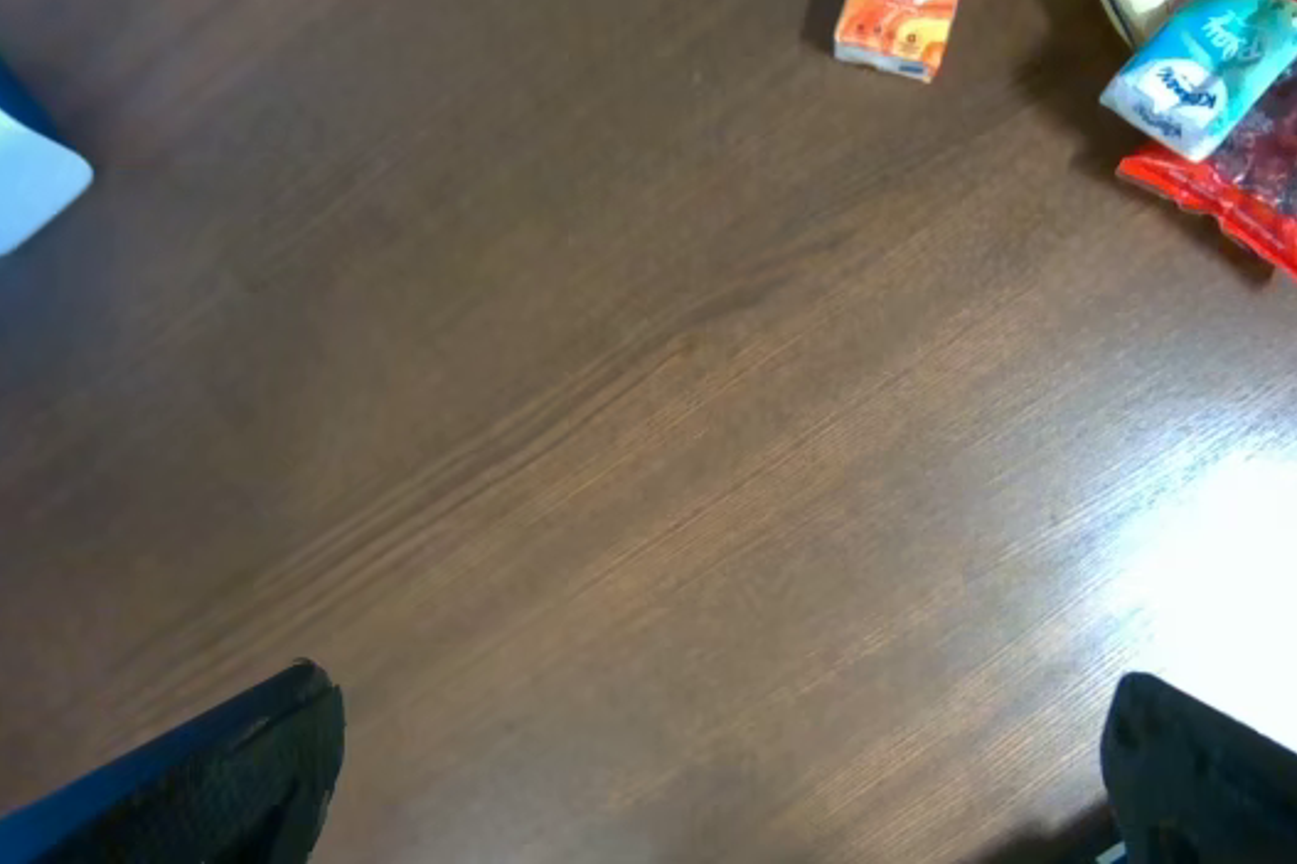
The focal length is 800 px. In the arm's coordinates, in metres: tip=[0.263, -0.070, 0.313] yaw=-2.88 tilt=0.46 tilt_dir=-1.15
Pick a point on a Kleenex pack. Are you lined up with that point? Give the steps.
Kleenex pack: pixel (1236, 35)
Going straight down, the gripper lands at: (769, 502)
Offset right in the picture ≈ 0.205 m
Offset up in the picture ≈ 0.211 m
Picture right, in the arm's axes = (cos(yaw), sin(yaw)) = (cos(-2.88), sin(-2.88)) = (-0.966, -0.259)
Picture up, in the arm's axes = (-sin(yaw), cos(yaw)) = (0.259, -0.966)
Move = offset right × picture right + offset up × picture up = 0.205 × (-0.966, -0.259) + 0.211 × (0.259, -0.966) = (-0.143, -0.257) m
Goal = tip + move = (0.263, -0.070) + (-0.143, -0.257) = (0.120, -0.327) m
Distance to move = √((-0.143)² + (-0.257)²) = 0.294 m
Lined up (within 0.02 m)? 0.294 ≥ 0.02, so no
